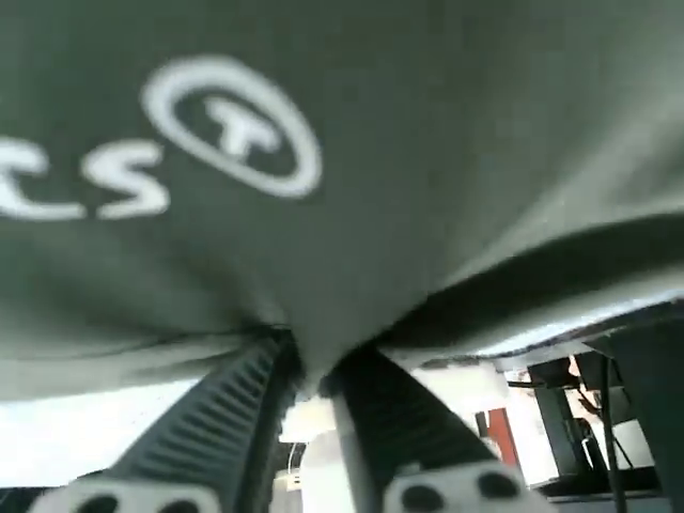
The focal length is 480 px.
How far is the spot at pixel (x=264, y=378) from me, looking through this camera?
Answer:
About 10.3cm
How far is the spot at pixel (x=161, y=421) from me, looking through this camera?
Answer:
About 9.0cm
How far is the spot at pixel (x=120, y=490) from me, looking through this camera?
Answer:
About 7.3cm
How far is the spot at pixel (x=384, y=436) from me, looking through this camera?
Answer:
About 8.9cm
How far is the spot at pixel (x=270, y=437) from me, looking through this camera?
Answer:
About 9.5cm
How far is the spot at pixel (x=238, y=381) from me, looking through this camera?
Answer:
About 10.3cm
